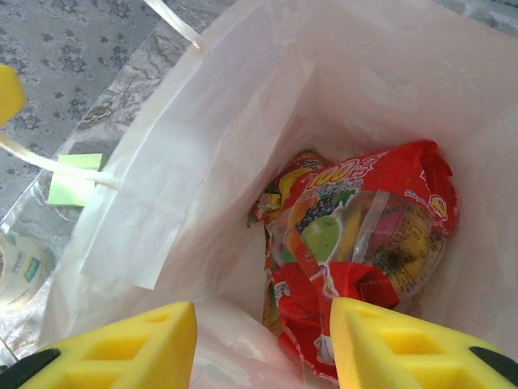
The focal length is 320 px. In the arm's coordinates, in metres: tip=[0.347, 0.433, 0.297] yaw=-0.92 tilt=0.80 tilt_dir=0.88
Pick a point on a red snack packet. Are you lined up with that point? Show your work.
Red snack packet: pixel (364, 235)
Going straight down, the gripper lands at: (307, 307)
Offset right in the image ≈ 0.039 m
Offset up in the image ≈ 0.040 m
Image right, in the arm's axes = (cos(yaw), sin(yaw)) = (cos(-0.92), sin(-0.92)) = (0.606, -0.796)
Image up, in the arm's axes = (-sin(yaw), cos(yaw)) = (0.796, 0.606)
Move = offset right · image right + offset up · image up = 0.039 · (0.606, -0.796) + 0.040 · (0.796, 0.606) = (0.055, -0.007) m
New position = tip + move = (0.347, 0.433) + (0.055, -0.007) = (0.402, 0.426) m
Length of the move = √(0.055² + (-0.007)²) = 0.055 m
Lined up (within 0.02 m)? 0.055 ≥ 0.02, so no
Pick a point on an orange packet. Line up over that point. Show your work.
Orange packet: pixel (279, 182)
Going straight down, the gripper lands at: (307, 307)
Offset right in the image ≈ -0.028 m
Offset up in the image ≈ 0.120 m
Image right, in the arm's axes = (cos(yaw), sin(yaw)) = (cos(-0.92), sin(-0.92)) = (0.606, -0.796)
Image up, in the arm's axes = (-sin(yaw), cos(yaw)) = (0.796, 0.606)
Move = offset right · image right + offset up · image up = -0.028 · (0.606, -0.796) + 0.120 · (0.796, 0.606) = (0.079, 0.095) m
New position = tip + move = (0.347, 0.433) + (0.079, 0.095) = (0.426, 0.528) m
Length of the move = √(0.079² + 0.095²) = 0.124 m
Lined up before moving (within 0.02 m)? 0.124 ≥ 0.02, so no
